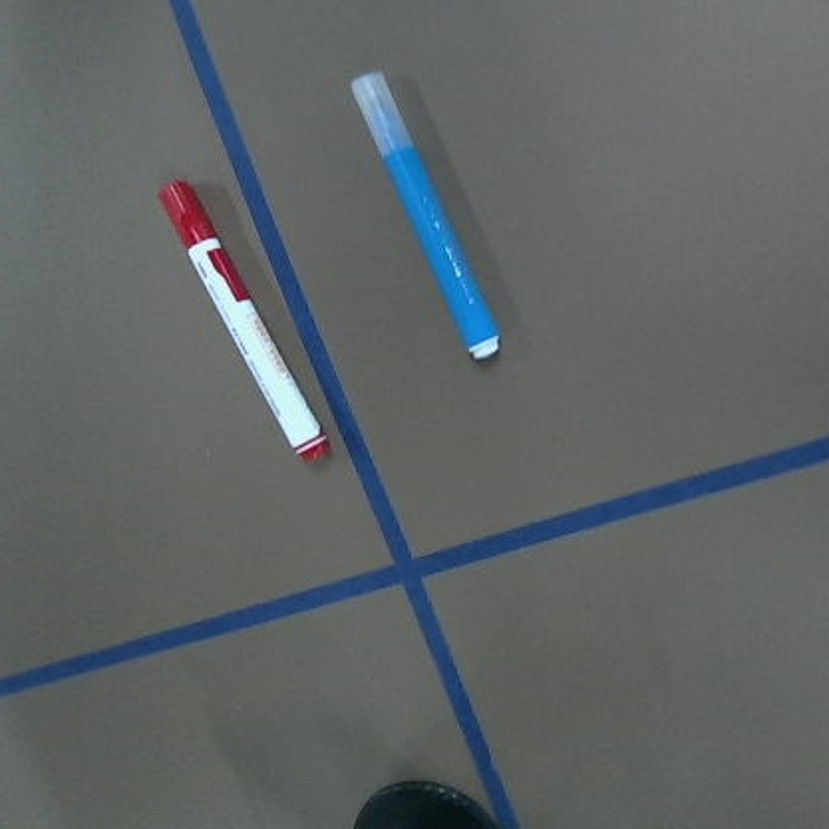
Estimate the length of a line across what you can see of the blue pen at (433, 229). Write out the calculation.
Actual size ≈ 13.8 cm
Opposite edges: (365, 74), (489, 356)
Size in pixels = √((489 − 365)² + (356 − 74)²) = 308 px
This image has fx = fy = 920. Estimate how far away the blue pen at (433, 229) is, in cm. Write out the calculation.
Depth = focal length × actual size / size in pixels = 920 × 13.8 / 308 = 41.2 cm
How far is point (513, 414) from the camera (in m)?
0.413
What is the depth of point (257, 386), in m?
0.445
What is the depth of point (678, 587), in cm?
40.0
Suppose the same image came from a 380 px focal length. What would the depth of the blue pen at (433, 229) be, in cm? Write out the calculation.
Depth = focal length × actual size / size in pixels = 380 × 13.8 / 308 = 17.0 cm
